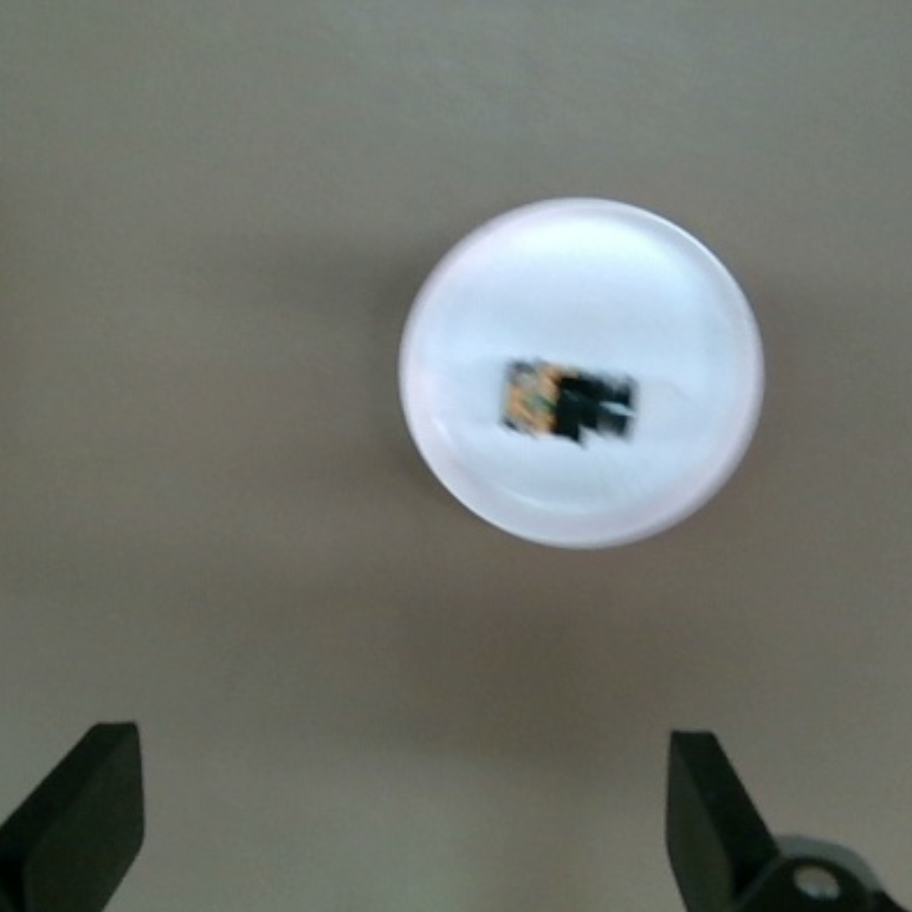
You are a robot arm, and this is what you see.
What advance is still needed to bring the fingertips level with the plate at 678,307? Report lengths in inches.

12.2 inches.

What lateral and vertical jog brings the TCP onto the line toward the plate at 678,307? Report lengths in inches.

Right by 4.7 inches, up by 3.4 inches.

